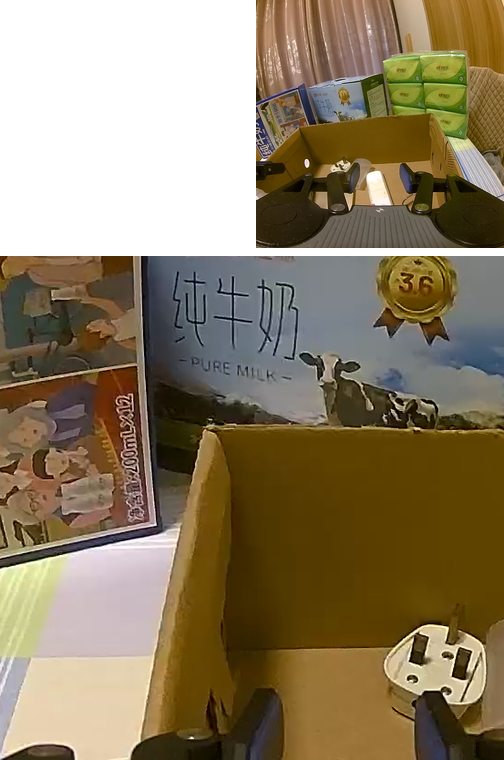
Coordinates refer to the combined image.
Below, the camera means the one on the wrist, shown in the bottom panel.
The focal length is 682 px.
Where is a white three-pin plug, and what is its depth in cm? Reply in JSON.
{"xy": [436, 674], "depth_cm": 31.6}
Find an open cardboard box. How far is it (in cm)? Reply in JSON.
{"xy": [497, 528], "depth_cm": 31.3}
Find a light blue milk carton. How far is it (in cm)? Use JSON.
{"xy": [351, 318], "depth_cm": 38.2}
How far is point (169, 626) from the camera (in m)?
0.180
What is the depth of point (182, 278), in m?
0.400
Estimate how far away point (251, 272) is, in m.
0.385
